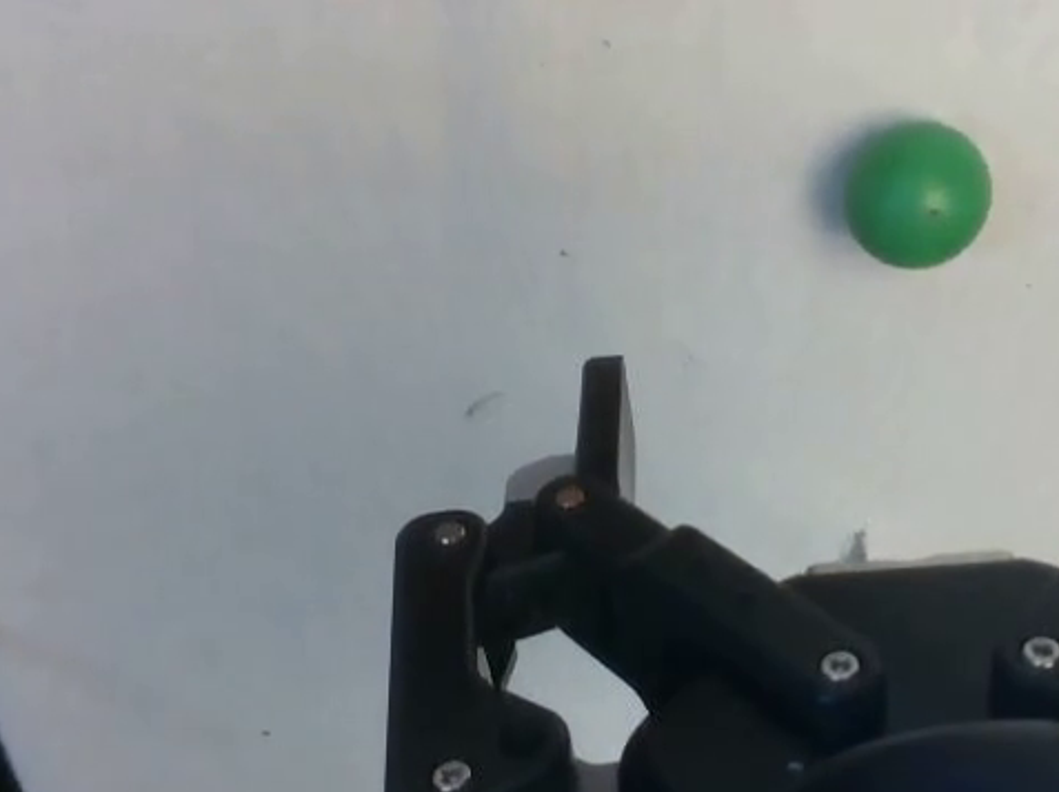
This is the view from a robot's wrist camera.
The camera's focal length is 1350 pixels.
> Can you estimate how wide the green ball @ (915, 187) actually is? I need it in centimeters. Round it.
4 cm
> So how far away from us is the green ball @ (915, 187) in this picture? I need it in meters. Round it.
0.40 m
